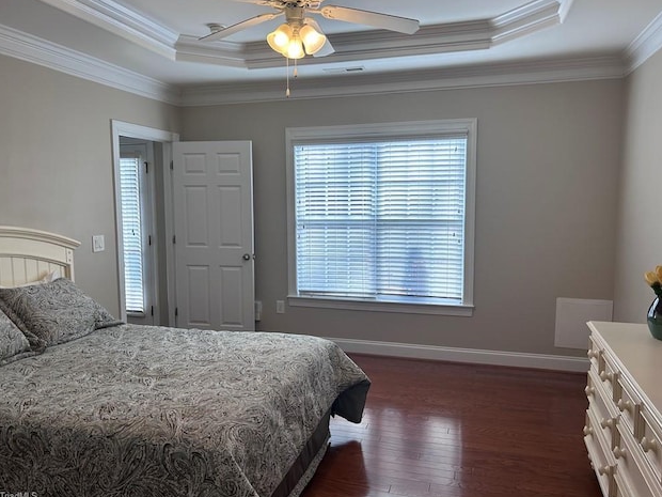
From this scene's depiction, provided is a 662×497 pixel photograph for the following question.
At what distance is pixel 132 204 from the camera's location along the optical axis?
489 centimetres

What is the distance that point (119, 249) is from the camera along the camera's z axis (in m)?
3.97

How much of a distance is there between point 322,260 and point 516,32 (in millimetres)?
2500

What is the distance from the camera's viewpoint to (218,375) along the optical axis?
7.25 feet

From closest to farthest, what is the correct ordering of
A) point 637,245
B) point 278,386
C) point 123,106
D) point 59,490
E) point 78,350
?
1. point 59,490
2. point 278,386
3. point 78,350
4. point 637,245
5. point 123,106

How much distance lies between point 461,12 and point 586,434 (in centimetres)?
273

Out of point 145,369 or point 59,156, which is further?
point 59,156

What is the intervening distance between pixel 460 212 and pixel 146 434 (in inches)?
126

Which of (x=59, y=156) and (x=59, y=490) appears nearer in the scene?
(x=59, y=490)

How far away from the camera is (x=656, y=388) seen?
5.29ft

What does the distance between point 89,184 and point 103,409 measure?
2364 millimetres

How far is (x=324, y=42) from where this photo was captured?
2.50 m

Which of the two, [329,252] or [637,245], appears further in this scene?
[329,252]

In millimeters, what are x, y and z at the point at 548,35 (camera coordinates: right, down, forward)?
(1468, -1436, 3154)

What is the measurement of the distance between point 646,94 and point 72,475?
3920 millimetres

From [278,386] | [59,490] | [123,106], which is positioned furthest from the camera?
[123,106]

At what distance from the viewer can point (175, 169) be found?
4632mm

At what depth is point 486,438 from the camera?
2.91 m

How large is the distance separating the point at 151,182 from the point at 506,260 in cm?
354

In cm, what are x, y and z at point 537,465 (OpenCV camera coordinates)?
(115, 121, 261)

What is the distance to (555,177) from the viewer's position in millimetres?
3895

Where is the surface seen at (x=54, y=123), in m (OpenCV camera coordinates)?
(-1.98, -0.89, 3.35)

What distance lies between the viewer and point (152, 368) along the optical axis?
233cm
